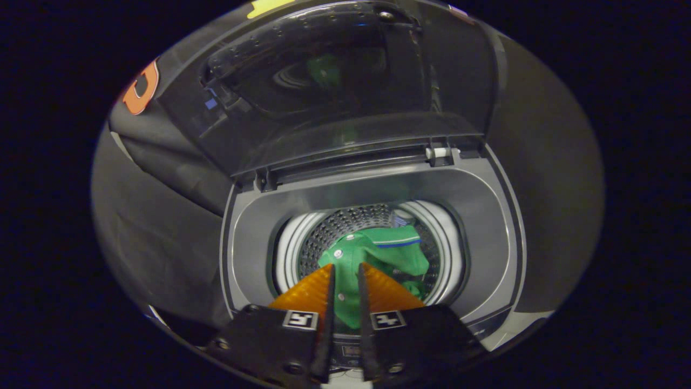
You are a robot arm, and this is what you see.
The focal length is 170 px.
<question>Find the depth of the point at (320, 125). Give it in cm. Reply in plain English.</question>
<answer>The point at (320, 125) appears at a camera distance of 17.4 cm.</answer>
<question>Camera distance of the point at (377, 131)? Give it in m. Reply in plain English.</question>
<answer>The point at (377, 131) sits 0.181 m from the camera.</answer>
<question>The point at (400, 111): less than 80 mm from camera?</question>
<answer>no</answer>
